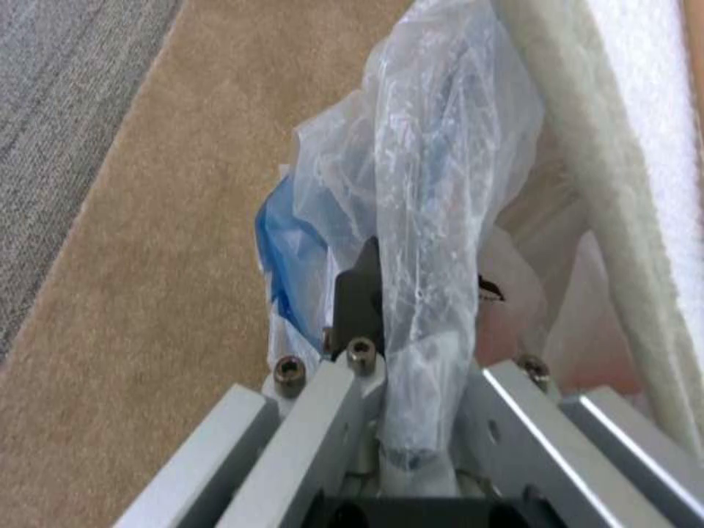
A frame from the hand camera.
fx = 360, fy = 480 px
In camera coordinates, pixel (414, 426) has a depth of 9 cm.
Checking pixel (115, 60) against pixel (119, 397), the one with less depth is pixel (119, 397).
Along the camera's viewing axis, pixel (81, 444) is 35 cm out.
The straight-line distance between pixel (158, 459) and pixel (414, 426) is 36 cm.
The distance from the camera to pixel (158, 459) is 36 cm.
